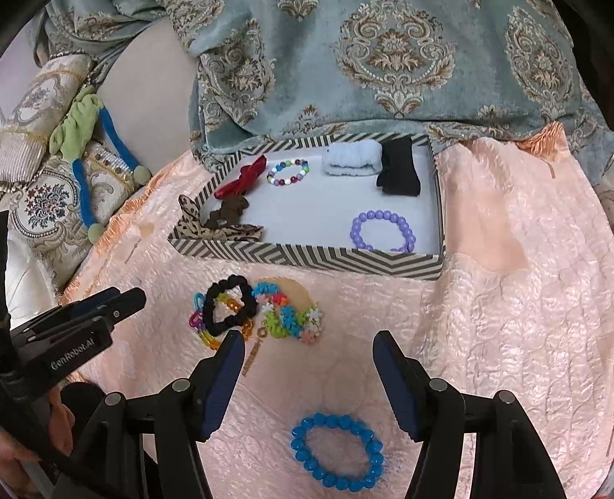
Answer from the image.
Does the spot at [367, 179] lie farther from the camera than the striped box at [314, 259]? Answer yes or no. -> yes
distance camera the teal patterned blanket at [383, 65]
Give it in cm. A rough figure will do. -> Estimated at 33 cm.
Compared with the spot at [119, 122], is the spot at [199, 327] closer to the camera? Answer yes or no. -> yes
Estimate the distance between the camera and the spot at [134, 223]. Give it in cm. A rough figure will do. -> I'd say 46 cm.
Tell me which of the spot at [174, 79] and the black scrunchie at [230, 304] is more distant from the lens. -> Looks like the spot at [174, 79].
